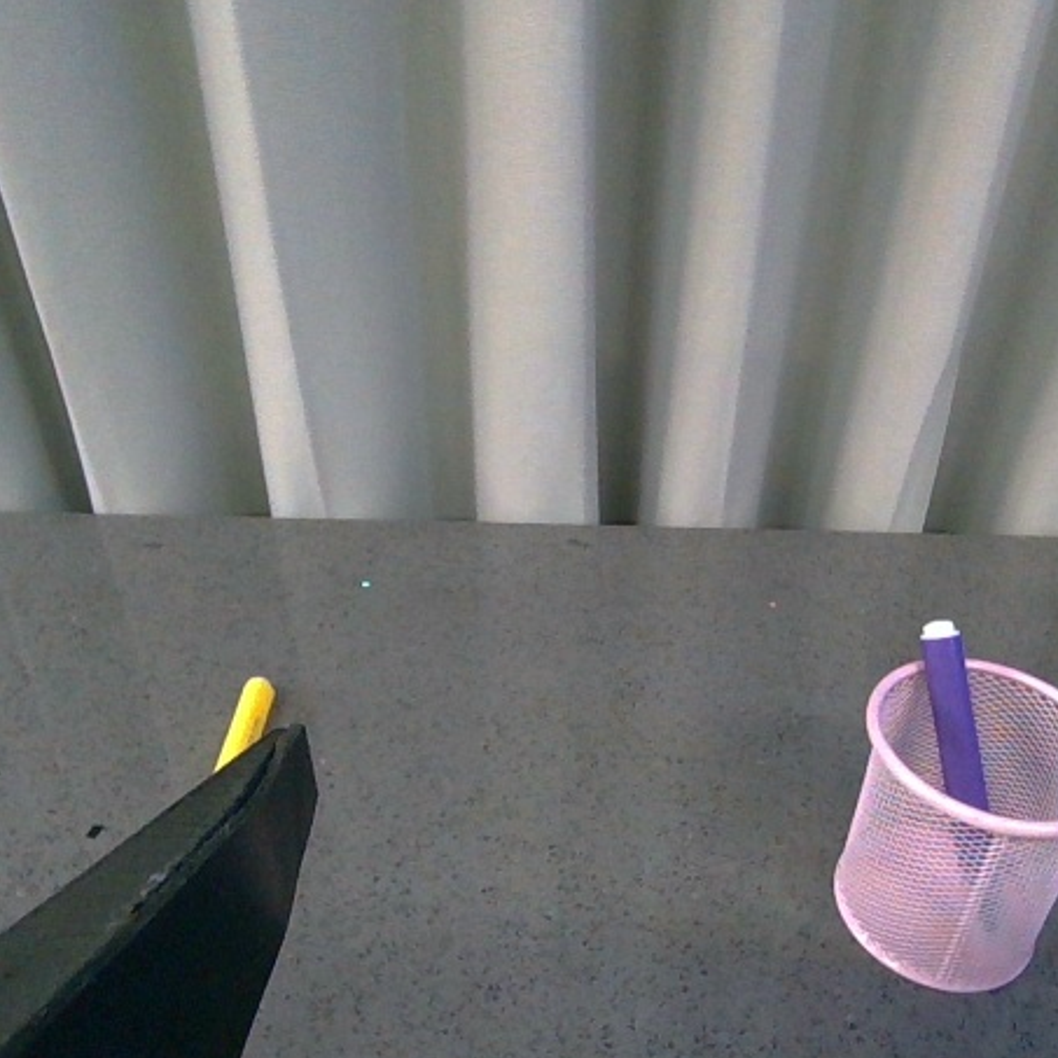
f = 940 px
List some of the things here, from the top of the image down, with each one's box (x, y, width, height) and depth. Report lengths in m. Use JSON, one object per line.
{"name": "purple marker", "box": [920, 619, 70, 191], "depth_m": 0.351}
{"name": "yellow marker", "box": [213, 677, 63, 96], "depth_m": 0.469}

